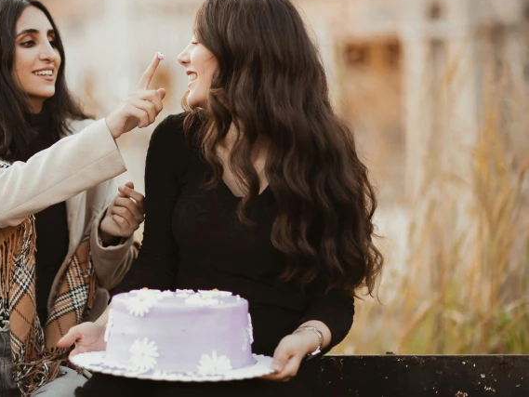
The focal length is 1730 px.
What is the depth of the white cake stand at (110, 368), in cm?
251.3
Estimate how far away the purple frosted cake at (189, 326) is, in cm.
253.6
